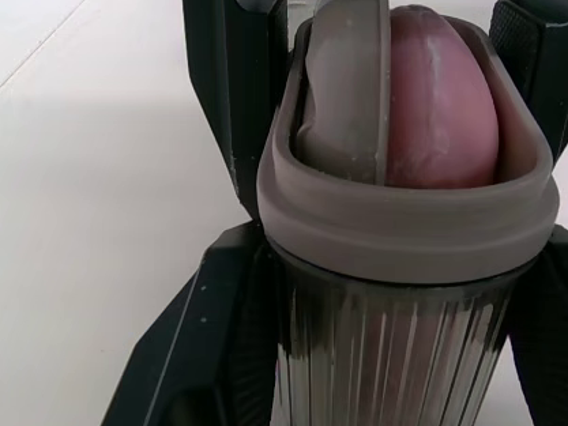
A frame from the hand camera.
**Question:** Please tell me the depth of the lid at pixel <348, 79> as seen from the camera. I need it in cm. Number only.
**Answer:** 7.1

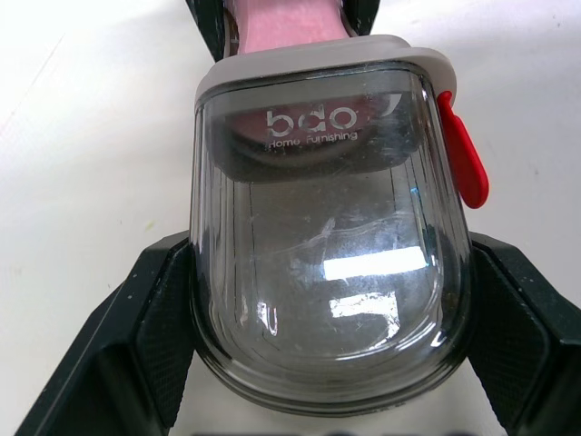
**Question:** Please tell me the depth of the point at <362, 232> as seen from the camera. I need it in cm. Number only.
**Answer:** 8.2

